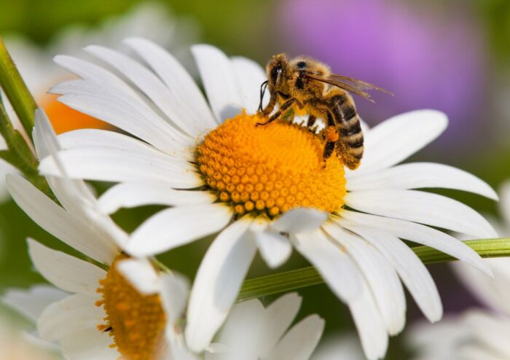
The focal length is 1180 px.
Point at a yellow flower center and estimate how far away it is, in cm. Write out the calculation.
Pixel: (270, 167)
Edge pixels: (197, 149), (344, 185)
Size in pixels = √((344 - 197)² + (185 - 149)²) = 151 px
Real size ≈ 1.4 cm
Distance = focal length · real size / size in pixels = 1180 · 1.4 / 151 = 10.9 cm
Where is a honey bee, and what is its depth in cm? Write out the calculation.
Pixel: (318, 102)
Edge pixels: (269, 61), (362, 138)
Size in pixels = √((362 - 269)² + (138 - 61)²) = 121 px
Real size ≈ 1.3 cm
Distance = focal length · real size / size in pixels = 1180 · 1.3 / 121 = 12.7 cm
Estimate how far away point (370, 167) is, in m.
0.125
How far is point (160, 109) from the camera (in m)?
0.119
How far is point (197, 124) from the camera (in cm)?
12.2
